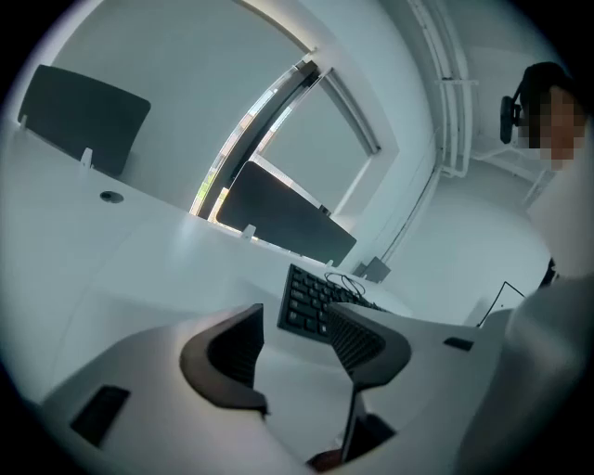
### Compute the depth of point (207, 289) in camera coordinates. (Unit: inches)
8.5 in

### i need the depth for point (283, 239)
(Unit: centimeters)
59.9 cm

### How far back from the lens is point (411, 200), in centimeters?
135.5 cm

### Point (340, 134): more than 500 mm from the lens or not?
yes

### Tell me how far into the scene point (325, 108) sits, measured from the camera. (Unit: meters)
0.623 m

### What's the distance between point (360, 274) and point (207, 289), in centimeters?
128.2 cm

